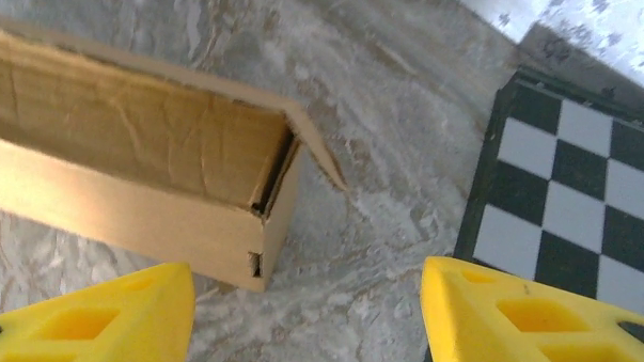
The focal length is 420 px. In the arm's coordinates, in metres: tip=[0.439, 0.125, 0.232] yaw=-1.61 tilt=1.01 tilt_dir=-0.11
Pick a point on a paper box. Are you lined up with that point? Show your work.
Paper box: pixel (121, 143)
Going straight down, the gripper lands at: (272, 349)
Offset right in the picture ≈ -0.067 m
Offset up in the picture ≈ 0.061 m
Picture right, in the arm's axes = (cos(yaw), sin(yaw)) = (cos(-1.61), sin(-1.61)) = (-0.039, -0.999)
Picture up, in the arm's axes = (-sin(yaw), cos(yaw)) = (0.999, -0.039)
Move = offset right · picture right + offset up · picture up = -0.067 · (-0.039, -0.999) + 0.061 · (0.999, -0.039) = (0.064, 0.065) m
New position = tip + move = (0.439, 0.125) + (0.064, 0.065) = (0.503, 0.190) m
Length of the move = √(0.064² + 0.065²) = 0.091 m
Lined up (within 0.02 m)? 0.091 ≥ 0.02, so no
